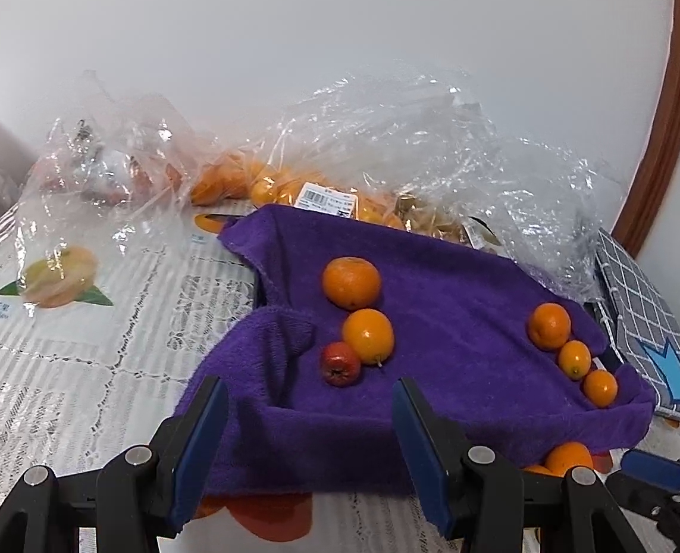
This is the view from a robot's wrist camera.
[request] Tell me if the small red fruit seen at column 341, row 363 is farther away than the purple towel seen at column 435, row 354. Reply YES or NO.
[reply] NO
